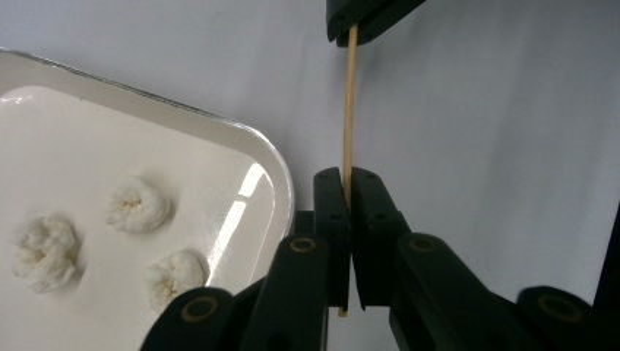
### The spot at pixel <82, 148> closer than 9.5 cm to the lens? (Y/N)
N

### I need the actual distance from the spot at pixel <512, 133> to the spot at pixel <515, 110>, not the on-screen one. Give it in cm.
Around 1.0 cm.

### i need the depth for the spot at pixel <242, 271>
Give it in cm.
It's 12.9 cm away.

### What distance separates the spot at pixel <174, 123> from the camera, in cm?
Close to 13.1 cm.

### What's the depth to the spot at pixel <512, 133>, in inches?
About 5.3 in.

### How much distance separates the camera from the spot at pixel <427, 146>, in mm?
The camera is 135 mm from the spot at pixel <427, 146>.

